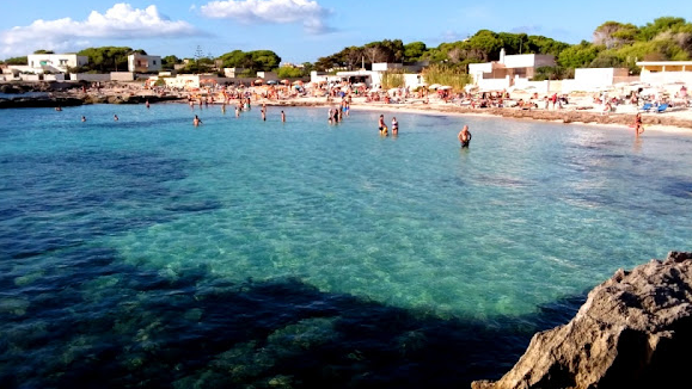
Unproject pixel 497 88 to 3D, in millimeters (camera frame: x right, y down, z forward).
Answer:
(16664, -11609, 57585)

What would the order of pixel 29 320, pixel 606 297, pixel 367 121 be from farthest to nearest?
1. pixel 367 121
2. pixel 29 320
3. pixel 606 297

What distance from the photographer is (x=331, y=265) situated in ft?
37.0

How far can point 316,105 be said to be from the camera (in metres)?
62.5

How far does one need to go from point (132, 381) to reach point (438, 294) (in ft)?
17.4

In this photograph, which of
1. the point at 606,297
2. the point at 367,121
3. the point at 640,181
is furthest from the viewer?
the point at 367,121

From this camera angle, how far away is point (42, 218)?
1526 centimetres

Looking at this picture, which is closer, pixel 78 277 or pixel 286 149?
pixel 78 277

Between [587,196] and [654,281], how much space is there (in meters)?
12.3

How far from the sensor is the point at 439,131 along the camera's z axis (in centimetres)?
3658

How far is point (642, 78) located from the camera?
1812 inches

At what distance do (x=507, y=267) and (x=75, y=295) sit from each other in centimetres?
849

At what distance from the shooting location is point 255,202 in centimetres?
1719

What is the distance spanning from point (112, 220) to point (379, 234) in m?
7.72

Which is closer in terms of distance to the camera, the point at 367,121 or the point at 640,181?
the point at 640,181

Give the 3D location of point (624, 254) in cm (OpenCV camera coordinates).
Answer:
(624, 135, 1174)

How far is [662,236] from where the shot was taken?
12930 millimetres

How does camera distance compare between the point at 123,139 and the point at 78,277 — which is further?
the point at 123,139

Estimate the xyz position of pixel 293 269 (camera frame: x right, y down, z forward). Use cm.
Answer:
(-110, 157, 1109)

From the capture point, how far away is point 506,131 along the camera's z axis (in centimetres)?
3519

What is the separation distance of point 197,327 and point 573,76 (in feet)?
183

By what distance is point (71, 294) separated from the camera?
9.87 meters

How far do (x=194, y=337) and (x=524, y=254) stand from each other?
738 centimetres
